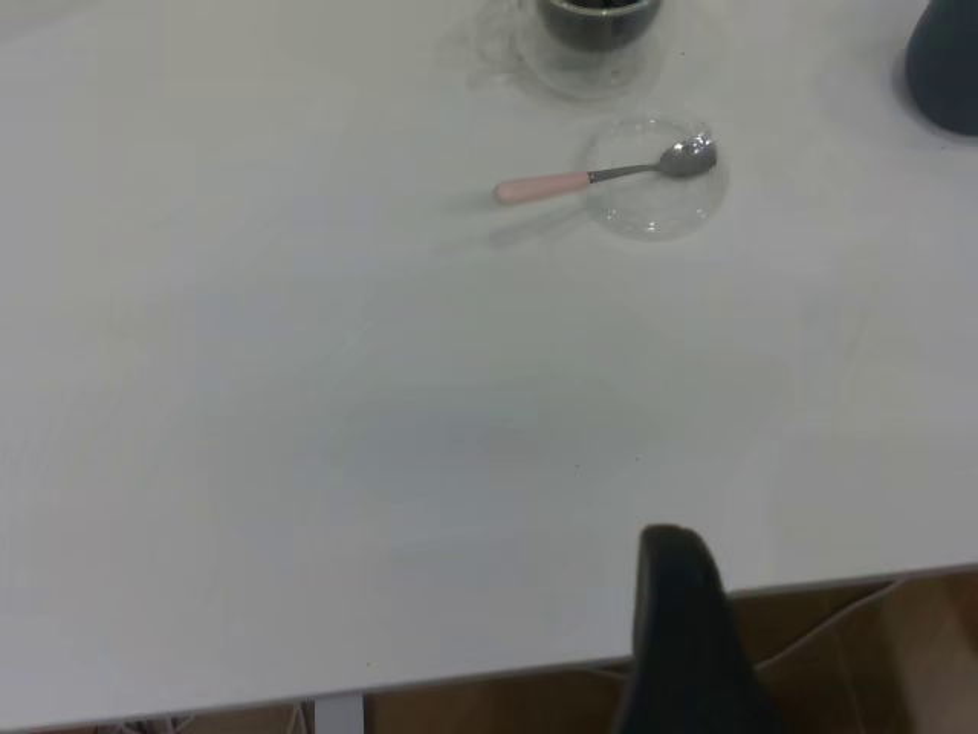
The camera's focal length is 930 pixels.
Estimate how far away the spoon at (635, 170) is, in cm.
56.1
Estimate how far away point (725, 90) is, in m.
0.591
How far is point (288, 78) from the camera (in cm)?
60.3
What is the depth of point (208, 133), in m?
0.584
